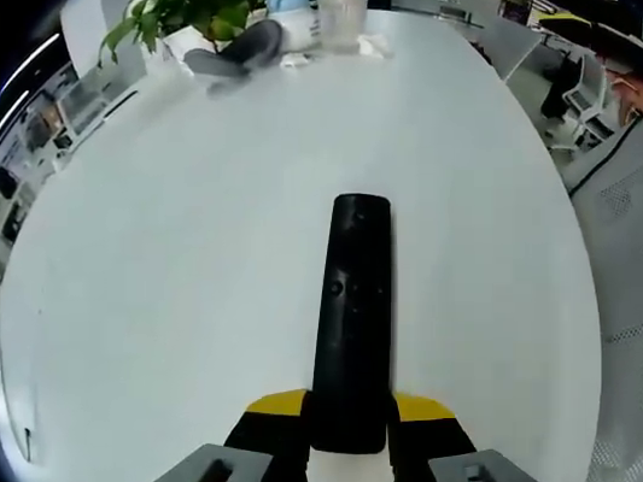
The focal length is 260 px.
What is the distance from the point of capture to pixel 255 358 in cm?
13.0

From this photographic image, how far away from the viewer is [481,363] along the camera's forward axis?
0.11m

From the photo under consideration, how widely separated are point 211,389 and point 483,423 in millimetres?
158

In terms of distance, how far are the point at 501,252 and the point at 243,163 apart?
8.75 inches

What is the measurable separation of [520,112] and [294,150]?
32.6 centimetres

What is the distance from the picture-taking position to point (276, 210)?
7.18 inches

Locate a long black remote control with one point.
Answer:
[351,317]

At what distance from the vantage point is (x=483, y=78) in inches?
12.22

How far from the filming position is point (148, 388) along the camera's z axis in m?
0.12

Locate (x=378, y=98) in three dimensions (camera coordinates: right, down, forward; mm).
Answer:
(61, -168, 260)

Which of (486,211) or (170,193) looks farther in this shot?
(170,193)

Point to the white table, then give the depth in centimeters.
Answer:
(170, 245), 17.9 centimeters

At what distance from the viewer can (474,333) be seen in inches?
4.80

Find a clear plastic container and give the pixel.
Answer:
[342,16]

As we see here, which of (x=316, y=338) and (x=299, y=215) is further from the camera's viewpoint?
(x=299, y=215)

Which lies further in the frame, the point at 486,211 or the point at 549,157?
the point at 549,157

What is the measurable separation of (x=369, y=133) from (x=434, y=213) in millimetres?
105

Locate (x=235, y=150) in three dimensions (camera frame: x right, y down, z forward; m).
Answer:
(-0.085, -0.089, 0.230)

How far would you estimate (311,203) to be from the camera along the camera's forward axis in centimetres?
18.2

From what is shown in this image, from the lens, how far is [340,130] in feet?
0.75
